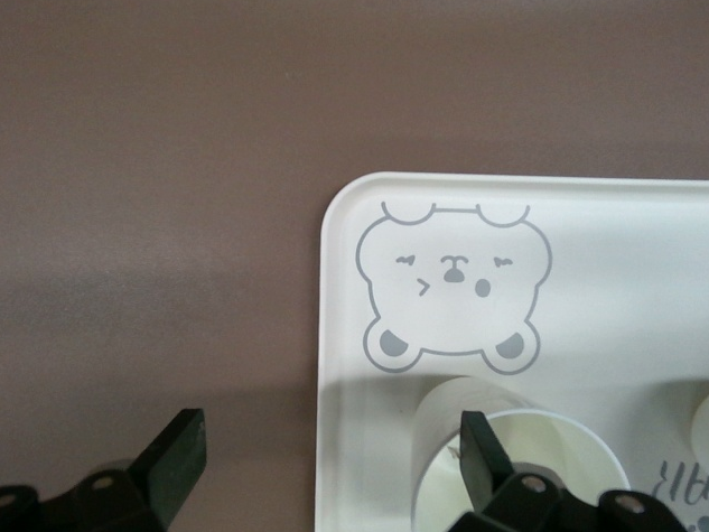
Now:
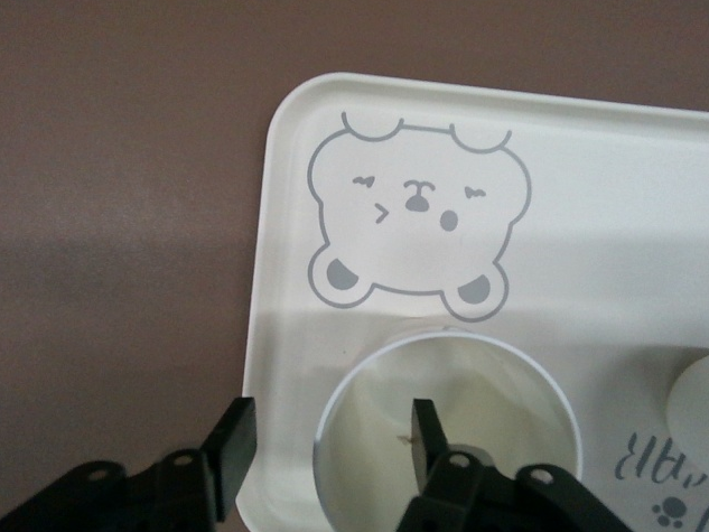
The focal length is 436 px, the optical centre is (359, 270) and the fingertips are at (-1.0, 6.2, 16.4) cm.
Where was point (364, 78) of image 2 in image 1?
[402, 175]
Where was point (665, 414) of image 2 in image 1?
[690, 442]
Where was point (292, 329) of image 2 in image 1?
[354, 395]
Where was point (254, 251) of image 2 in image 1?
[317, 330]
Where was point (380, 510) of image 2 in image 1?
out of view
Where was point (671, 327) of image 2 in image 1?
[686, 366]
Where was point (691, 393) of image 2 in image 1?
out of view
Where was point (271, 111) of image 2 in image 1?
[320, 205]
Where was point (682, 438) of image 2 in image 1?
[707, 462]
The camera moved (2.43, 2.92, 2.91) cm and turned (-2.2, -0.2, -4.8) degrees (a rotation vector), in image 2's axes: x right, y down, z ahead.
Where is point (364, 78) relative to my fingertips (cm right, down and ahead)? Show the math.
In image 1: (402, 175)
Lens distortion: small
Without the rotation = (402, 175) rotated by (2.2, 0.2, 4.8) degrees = (413, 161)
Shift in y = 161 - 78 = 83 px
Pixels from centre = 161 - 270 = -109 px
Depth = (focal length * move down - pixels from centre * move ahead) / shift = (436 * 2.92 - (-109) * 2.91) / 83 = (1273.12 - (-317.19)) / 83 = 1590.31 / 83 = 19.2 cm
Right of the camera = (x - centre x) * depth / focal length = (364 - 359) * 19.2 / 436 = 0.2 cm
Down from the camera = (y - centre y) * depth / focal length = (78 - 270) * 19.2 / 436 = -8.5 cm
From the fingertips = (right, down, depth) - fingertips = (0.2, -8.5, 19.2) - (-1.0, 6.2, 16.4) = (1.2, -14.7, 2.8) cm
Between the fingers? no
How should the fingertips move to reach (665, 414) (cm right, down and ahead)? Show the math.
In image 1: (690, 442)
Lens distortion: small
Without the rotation = (690, 442) rotated by (2.2, 0.2, 4.8) degrees = (673, 450)
Shift in y = 450 - 414 = 36 px
Pixels from centre = 450 - 270 = 180 px
Depth = (focal length * move down - pixels from centre * move ahead) / shift = (436 * 2.92 - 180 * 2.91) / 36 = (1273.12 - 523.8) / 36 = 749.32 / 36 = 20.8 cm
Right of the camera ≈ 14.8 cm
Down from the camera ≈ 7.0 cm
From the fingertips = (right, down, depth) - fingertips = (14.8, 7.0, 20.8) - (-1.0, 6.2, 16.4) = (15.8, 0.8, 4.4) cm
Between the fingers? no
